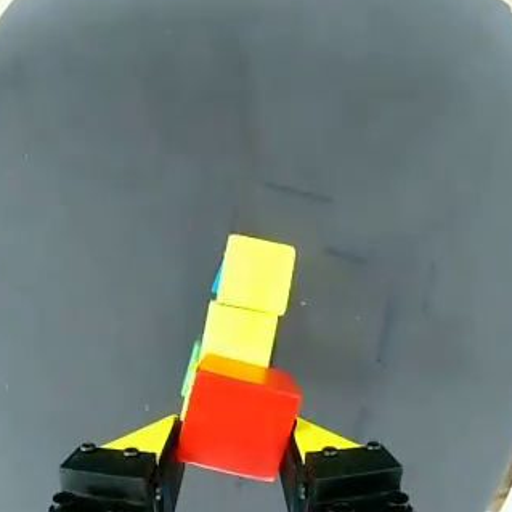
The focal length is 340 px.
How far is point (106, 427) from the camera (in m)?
0.225
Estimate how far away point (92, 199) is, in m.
0.223
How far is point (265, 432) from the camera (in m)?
0.089
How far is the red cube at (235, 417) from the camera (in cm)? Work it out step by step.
Physical size ≈ 3.0 cm
Edges: (186, 406), (291, 430)
Size in the image = √((291 − 186)² + (430 − 406)²) = 108 px
Depth = focal length × physical size ÷ size in the image = 340 × 3.0 ÷ 108 = 9.4 cm
